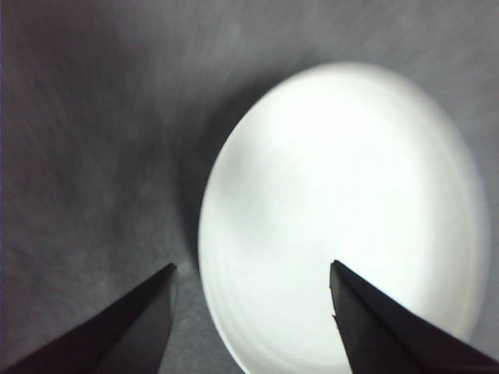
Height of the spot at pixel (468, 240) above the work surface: 2 cm.
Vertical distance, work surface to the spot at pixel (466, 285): 2 cm.
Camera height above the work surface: 22 cm.
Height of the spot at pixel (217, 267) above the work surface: 2 cm.
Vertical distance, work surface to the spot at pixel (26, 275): 0 cm.
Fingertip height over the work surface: 10 cm.
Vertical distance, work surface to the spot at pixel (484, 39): 0 cm.
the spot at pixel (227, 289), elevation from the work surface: 2 cm.
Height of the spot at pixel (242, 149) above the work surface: 2 cm.
